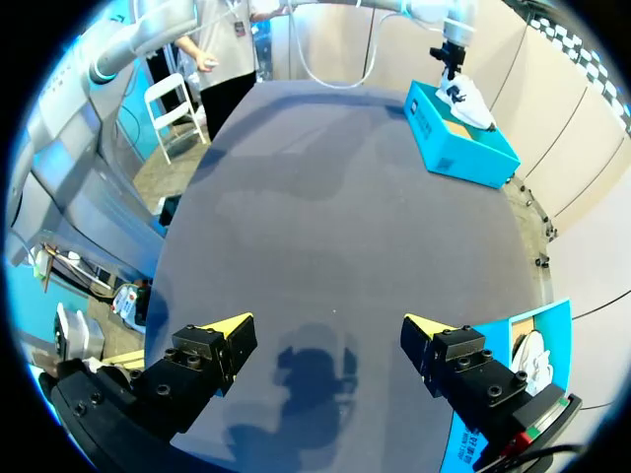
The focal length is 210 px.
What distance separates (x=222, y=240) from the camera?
385 millimetres

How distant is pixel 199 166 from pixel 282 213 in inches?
12.47

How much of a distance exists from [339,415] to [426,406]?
0.163 metres

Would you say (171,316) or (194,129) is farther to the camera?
(194,129)

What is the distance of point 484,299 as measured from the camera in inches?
13.99

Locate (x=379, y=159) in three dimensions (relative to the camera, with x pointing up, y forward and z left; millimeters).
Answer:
(221, 508, -131)

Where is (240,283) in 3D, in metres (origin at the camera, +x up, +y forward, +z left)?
(-0.075, 0.351, 0.164)

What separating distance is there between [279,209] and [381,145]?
0.345 meters

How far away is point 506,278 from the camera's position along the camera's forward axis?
0.377 metres

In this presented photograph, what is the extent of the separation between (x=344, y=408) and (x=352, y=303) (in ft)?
0.632

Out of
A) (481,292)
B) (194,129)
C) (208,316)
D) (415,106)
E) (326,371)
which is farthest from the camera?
(194,129)

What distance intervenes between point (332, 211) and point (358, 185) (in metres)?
0.095

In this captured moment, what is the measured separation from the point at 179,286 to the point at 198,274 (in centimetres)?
5.3

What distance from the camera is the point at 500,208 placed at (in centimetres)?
47.4

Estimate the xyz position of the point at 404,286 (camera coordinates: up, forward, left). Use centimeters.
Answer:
(-8.2, 36.5, -14.1)

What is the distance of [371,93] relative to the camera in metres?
0.706

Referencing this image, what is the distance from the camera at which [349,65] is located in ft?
4.596

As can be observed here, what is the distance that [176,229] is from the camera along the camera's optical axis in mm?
390

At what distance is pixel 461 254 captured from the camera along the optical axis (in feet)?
1.309

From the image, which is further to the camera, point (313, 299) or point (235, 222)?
point (235, 222)

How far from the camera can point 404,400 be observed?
10.67 inches

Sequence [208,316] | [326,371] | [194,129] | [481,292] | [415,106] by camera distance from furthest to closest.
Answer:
1. [194,129]
2. [415,106]
3. [481,292]
4. [208,316]
5. [326,371]

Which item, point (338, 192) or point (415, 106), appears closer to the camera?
point (338, 192)
